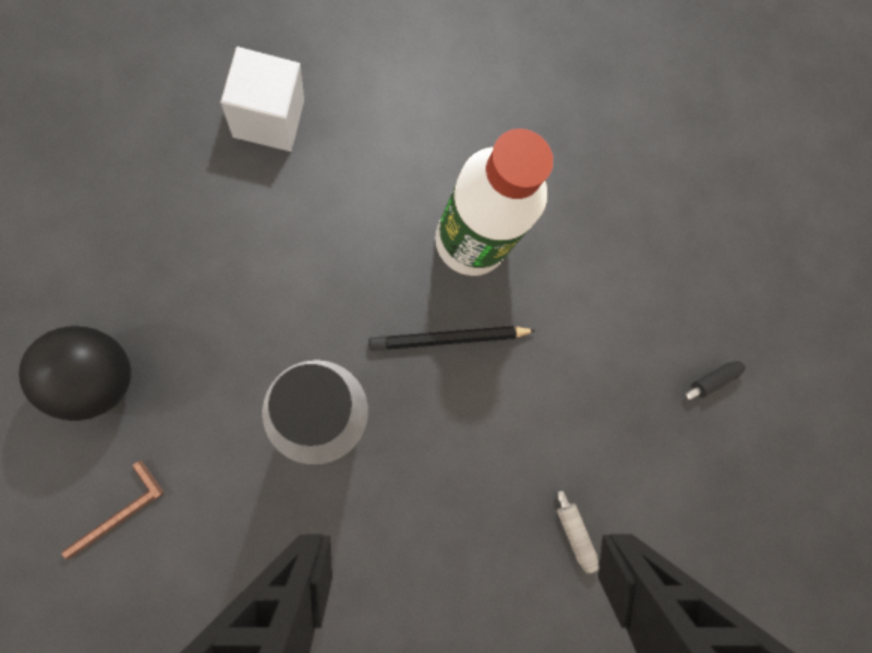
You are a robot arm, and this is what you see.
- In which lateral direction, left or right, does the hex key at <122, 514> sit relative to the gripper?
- left
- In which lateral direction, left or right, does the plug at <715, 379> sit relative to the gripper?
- right
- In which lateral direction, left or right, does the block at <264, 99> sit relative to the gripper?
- left
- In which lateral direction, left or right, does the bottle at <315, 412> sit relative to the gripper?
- left
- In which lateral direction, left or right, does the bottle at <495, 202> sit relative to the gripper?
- right
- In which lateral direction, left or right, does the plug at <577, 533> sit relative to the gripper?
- right
